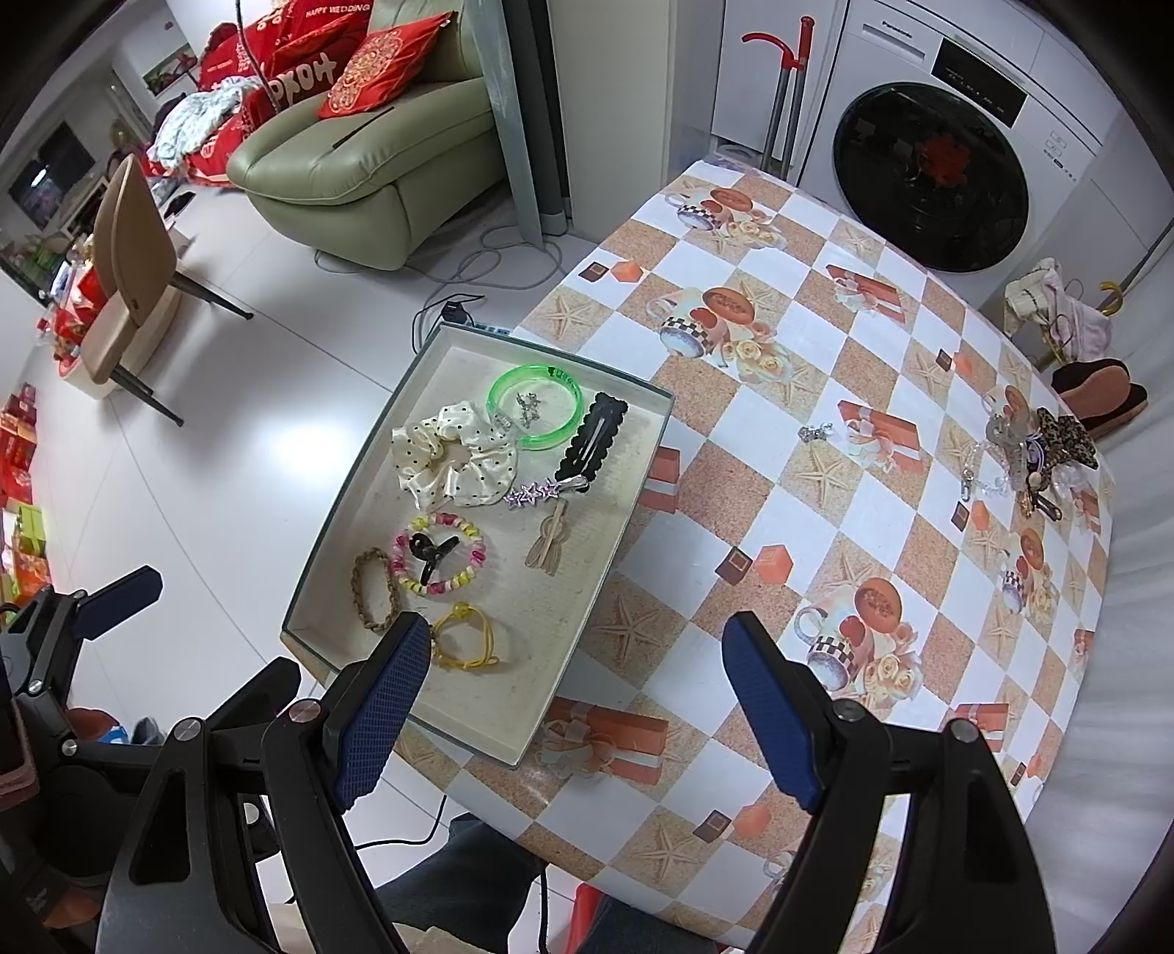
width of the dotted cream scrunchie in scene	0.089 meters.
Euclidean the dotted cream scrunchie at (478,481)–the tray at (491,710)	0.168 meters.
